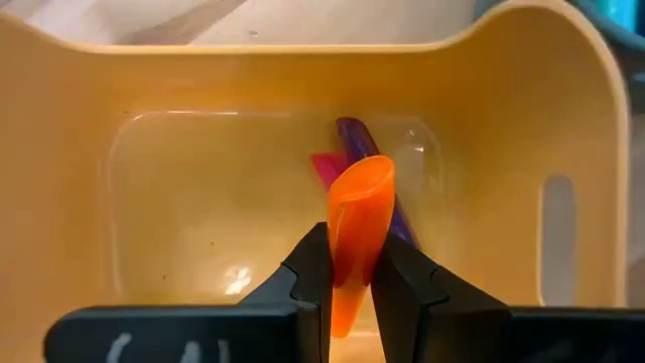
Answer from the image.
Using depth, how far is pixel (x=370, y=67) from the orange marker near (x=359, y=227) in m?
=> 0.069 meters
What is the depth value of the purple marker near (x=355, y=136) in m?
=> 0.152 meters
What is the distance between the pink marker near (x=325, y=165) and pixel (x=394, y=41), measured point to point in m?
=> 0.070 meters
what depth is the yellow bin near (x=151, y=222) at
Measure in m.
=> 0.161 meters
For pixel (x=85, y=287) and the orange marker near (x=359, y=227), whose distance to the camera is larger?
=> pixel (x=85, y=287)
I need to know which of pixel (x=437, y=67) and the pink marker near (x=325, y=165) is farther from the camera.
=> the pink marker near (x=325, y=165)
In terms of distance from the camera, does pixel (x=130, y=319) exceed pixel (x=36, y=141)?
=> no
